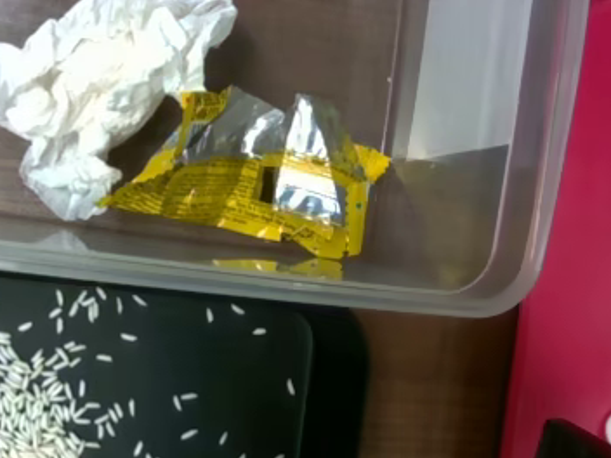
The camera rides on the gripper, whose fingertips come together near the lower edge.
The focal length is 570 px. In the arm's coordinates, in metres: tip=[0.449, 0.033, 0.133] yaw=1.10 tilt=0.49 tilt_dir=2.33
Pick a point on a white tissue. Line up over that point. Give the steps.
White tissue: pixel (75, 89)
Where the gripper would land: (204, 332)
Offset right in the image ≈ -0.047 m
Offset up in the image ≈ 0.088 m
Image right, in the arm's axes = (cos(yaw), sin(yaw)) = (cos(1.10), sin(1.10)) = (0.454, 0.891)
Image up, in the arm's axes = (-sin(yaw), cos(yaw)) = (-0.891, 0.454)
Move = offset right × image right + offset up × image up = -0.047 × (0.454, 0.891) + 0.088 × (-0.891, 0.454) = (-0.100, -0.002) m
New position = tip + move = (0.449, 0.033) + (-0.100, -0.002) = (0.349, 0.031) m
Length of the move = √((-0.100)² + (-0.002)²) = 0.100 m
Lined up before moving (within 0.02 m)? 0.100 ≥ 0.02, so no
